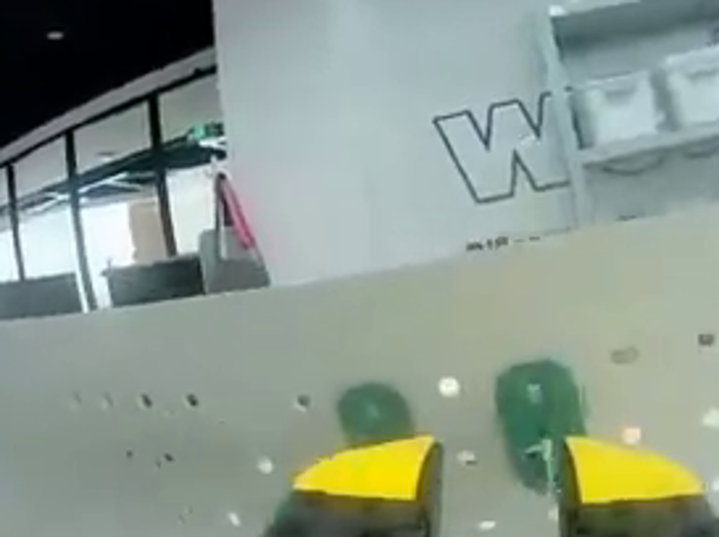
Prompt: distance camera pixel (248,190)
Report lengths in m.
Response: 2.813 meters

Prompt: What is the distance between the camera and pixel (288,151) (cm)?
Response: 271.9 centimeters

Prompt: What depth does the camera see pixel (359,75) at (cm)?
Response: 266.1 centimeters

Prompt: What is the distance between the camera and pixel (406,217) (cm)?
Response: 274.0 centimeters

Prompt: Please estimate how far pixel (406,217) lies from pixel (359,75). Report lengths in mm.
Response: 749 millimeters

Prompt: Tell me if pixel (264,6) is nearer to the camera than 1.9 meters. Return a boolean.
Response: false

